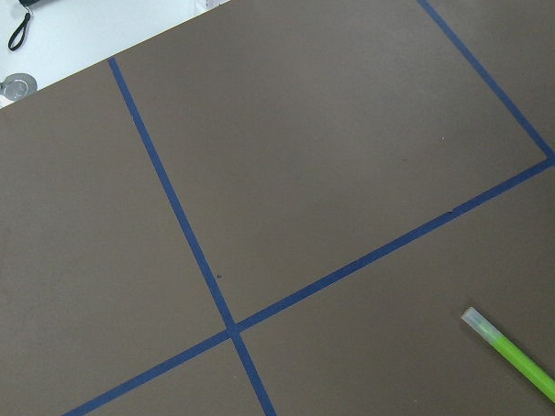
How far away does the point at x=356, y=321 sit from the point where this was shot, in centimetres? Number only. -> 44.3
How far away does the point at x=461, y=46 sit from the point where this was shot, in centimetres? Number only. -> 53.8
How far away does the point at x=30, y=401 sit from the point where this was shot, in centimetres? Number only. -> 44.6
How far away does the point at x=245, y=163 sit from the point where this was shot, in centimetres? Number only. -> 51.3
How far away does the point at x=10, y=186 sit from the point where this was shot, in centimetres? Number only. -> 53.1
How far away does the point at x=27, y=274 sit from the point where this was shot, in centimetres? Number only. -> 49.2
